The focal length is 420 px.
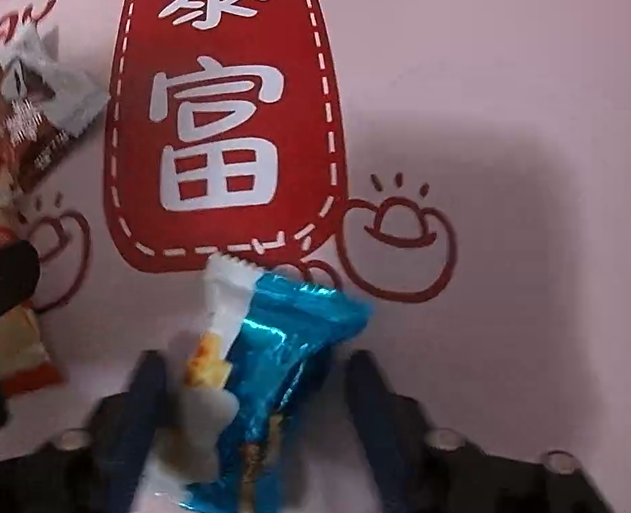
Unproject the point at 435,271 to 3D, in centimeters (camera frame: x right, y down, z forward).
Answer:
(4.1, 0.5, 13.9)

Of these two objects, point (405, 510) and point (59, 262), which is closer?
point (405, 510)

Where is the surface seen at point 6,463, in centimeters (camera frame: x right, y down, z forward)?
(-6.2, 4.4, 6.0)

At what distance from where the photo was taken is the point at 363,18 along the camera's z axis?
0.168 metres

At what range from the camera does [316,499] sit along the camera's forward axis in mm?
117

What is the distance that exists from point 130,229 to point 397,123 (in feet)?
0.352

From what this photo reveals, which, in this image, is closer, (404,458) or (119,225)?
(404,458)

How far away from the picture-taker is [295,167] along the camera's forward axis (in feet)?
0.478

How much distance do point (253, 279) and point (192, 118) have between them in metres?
0.076

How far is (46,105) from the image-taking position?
0.445 ft

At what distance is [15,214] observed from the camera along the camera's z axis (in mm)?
133

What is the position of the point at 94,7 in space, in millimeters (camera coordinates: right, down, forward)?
(-111, -132, 166)

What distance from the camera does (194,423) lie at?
0.334 feet

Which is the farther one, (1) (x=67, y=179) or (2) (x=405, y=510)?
(1) (x=67, y=179)

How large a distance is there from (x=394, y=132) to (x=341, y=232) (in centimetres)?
4.6

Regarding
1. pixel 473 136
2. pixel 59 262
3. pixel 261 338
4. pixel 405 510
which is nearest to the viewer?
pixel 405 510

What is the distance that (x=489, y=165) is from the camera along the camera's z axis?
151mm

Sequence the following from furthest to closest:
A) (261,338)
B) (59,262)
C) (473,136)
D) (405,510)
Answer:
(473,136), (59,262), (261,338), (405,510)

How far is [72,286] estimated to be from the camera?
12.9cm

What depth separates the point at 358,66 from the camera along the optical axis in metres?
0.159

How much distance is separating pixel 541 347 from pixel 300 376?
0.092 m

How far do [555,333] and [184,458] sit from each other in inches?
5.25

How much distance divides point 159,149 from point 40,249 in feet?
0.199
